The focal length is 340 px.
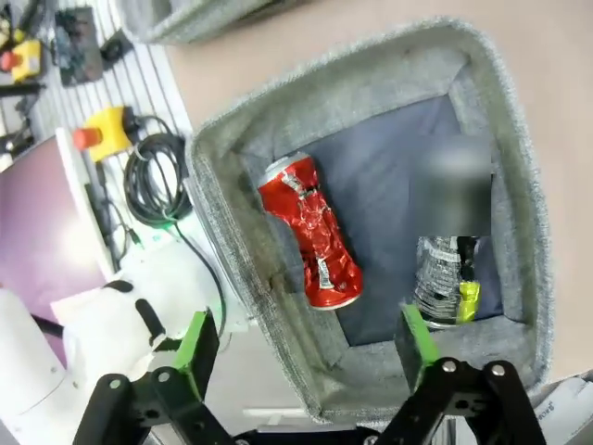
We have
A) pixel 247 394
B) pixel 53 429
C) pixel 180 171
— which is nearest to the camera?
pixel 53 429

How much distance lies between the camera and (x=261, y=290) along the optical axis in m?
0.27

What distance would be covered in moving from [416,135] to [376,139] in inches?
1.27

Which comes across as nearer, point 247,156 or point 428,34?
point 428,34

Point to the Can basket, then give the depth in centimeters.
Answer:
(222, 200), 25.0 centimeters

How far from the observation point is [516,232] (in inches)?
9.24

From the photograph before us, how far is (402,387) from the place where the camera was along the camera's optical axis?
10.97 inches

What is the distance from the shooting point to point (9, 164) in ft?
1.68

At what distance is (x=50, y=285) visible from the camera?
0.58 meters

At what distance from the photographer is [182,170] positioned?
47.1 centimetres

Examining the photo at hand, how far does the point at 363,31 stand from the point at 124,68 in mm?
421

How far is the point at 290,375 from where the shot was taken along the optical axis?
27.0cm

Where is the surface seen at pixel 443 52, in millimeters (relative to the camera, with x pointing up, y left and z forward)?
(128, -106, 205)

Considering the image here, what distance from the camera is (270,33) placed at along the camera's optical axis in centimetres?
26.4

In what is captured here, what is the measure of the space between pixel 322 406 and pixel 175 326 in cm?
25.4

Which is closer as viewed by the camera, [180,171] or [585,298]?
[585,298]

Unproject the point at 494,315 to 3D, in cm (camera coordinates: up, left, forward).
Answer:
(-8.0, -18.3, 26.9)

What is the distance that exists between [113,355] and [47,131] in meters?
0.54
